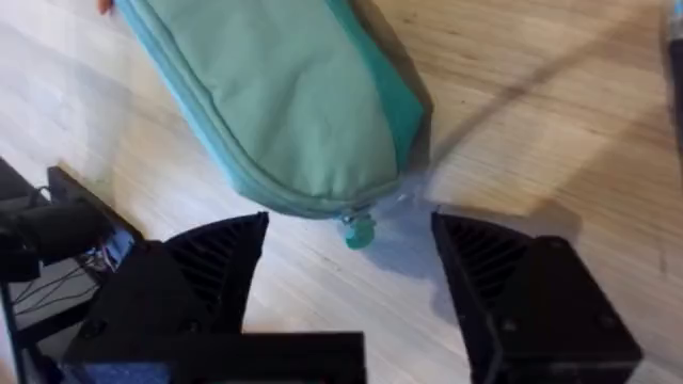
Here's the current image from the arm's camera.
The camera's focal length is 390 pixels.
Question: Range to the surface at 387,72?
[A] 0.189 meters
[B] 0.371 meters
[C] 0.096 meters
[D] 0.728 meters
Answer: A

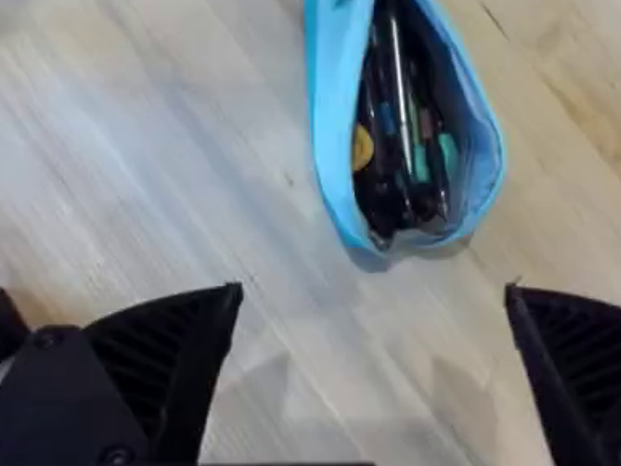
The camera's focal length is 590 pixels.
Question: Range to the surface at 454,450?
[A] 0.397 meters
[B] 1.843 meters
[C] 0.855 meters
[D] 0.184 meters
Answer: A

